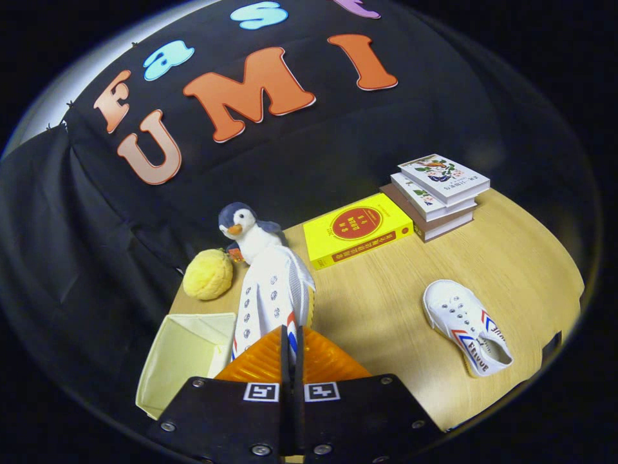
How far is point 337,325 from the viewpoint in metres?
0.356

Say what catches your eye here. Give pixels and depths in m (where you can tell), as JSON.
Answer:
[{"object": "white canvas shoe", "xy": [270, 292]}, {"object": "cream storage box", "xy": [180, 355], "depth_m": 0.281}, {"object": "yellow round sponge-like ball", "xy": [207, 274], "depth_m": 0.498}, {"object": "penguin plush", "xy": [248, 231], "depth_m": 0.518}, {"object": "wooden table", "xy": [388, 303], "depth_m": 0.357}, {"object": "yellow book", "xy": [356, 227], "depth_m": 0.521}]

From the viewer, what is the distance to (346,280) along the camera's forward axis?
44.3cm

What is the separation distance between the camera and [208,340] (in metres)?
0.352

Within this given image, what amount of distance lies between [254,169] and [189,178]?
25.6 cm

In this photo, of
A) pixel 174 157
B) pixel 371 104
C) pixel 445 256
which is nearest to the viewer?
pixel 445 256

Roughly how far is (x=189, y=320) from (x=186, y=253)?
0.738 metres

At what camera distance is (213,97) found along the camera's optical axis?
489 millimetres

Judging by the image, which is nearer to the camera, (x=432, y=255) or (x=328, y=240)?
(x=432, y=255)

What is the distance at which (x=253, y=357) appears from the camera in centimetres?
9.2

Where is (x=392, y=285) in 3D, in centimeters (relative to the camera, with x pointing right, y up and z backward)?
(16.8, -11.9, -38.7)

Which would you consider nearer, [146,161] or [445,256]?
[445,256]

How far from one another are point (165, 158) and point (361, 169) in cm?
71.1

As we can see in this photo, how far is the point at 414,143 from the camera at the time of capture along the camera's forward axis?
2.045 ft

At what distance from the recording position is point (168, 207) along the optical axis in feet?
2.440

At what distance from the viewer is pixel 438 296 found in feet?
0.938

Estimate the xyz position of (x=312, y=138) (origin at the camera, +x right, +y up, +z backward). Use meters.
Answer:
(0.017, 0.340, -0.614)

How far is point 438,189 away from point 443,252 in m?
0.165
